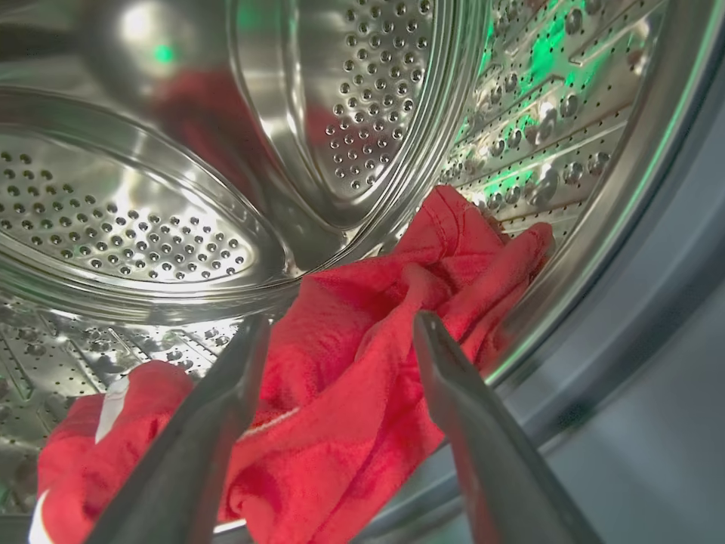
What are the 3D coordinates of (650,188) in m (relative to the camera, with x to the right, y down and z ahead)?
(0.082, -0.024, 0.108)

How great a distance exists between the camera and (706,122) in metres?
0.10

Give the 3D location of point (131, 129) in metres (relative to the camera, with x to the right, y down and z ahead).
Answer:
(-0.198, -0.123, 0.308)

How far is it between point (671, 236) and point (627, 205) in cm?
1.5

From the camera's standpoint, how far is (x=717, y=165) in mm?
96

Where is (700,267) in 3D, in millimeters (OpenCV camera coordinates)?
(88, -1, 98)

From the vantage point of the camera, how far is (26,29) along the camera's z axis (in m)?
0.25

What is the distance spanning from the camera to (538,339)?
129mm

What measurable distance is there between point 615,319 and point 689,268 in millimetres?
23

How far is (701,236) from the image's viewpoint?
0.10 m

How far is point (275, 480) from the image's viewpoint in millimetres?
117

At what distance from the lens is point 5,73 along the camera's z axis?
26.3 centimetres

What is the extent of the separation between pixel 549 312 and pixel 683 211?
4.6 cm

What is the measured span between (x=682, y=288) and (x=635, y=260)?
1.4cm

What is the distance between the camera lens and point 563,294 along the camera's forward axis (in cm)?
12.5

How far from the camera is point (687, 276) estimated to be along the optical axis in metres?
0.10
